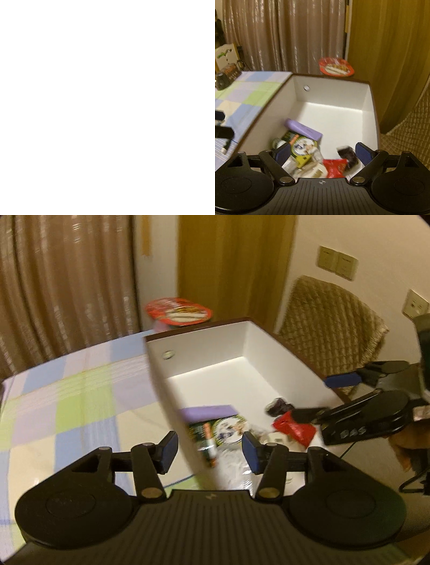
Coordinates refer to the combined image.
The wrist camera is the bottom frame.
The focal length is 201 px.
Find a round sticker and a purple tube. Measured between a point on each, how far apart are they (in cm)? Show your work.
Round sticker: at (226, 430), depth ~ 33.9 cm
Purple tube: at (207, 413), depth ~ 35.4 cm
Offset across the image ~ 4.3 cm
Depth offset = 35.4 - 33.9 = 1.5 cm
Total distance = sqrt(offset across the image**2 + depth offset**2) = sqrt(4.3**2 + 1.5**2) = 4.6 cm
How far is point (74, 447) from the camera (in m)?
0.30
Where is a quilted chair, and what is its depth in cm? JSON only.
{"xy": [331, 323], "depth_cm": 59.3}
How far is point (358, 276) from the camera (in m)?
0.47
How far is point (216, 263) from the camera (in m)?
0.58
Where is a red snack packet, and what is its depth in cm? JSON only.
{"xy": [294, 429], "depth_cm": 30.0}
